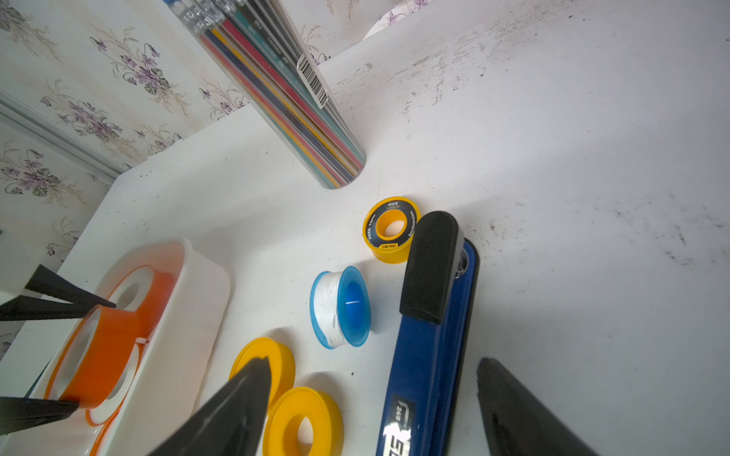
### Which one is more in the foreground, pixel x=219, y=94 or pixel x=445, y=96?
The nearer one is pixel x=445, y=96.

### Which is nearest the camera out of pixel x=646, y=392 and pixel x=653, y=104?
Pixel x=646, y=392 is closer to the camera.

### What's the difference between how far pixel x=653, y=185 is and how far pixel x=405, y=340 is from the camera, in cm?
My estimate is 2.7 cm.

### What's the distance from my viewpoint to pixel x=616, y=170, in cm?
The camera is 18.6 cm from pixel x=616, y=170.

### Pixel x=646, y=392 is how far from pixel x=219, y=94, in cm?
75.4 cm or so.

